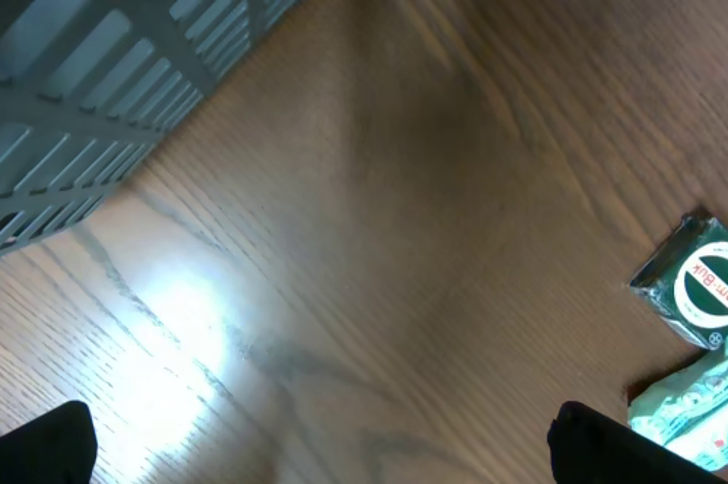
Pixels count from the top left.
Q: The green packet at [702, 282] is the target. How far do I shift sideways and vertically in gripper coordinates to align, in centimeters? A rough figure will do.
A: Right 24cm; down 7cm
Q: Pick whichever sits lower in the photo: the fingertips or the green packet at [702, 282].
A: The fingertips
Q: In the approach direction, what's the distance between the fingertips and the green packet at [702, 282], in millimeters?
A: 192mm
